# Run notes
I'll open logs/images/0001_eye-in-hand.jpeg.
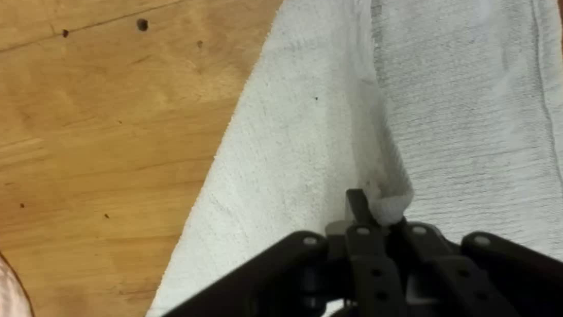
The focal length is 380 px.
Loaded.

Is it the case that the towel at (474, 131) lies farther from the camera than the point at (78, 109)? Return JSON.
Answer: {"estimate": false}
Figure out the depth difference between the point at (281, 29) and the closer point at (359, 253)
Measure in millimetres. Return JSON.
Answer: {"estimate_mm": 163}
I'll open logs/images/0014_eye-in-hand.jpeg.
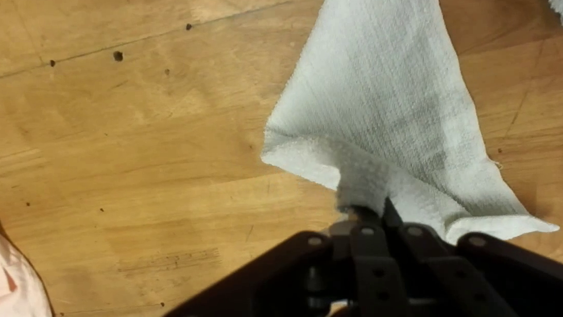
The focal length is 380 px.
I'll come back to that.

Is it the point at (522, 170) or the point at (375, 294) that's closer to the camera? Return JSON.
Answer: {"estimate": "point at (375, 294)"}
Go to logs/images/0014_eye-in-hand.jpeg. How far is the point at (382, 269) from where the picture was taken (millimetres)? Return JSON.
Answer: {"estimate_mm": 98}
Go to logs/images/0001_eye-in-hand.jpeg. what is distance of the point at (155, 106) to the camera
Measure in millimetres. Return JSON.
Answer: {"estimate_mm": 319}
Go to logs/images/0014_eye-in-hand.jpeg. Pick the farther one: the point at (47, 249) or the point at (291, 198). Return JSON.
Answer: {"estimate": "point at (47, 249)"}
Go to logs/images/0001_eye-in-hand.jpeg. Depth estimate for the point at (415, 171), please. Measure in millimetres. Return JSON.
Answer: {"estimate_mm": 275}
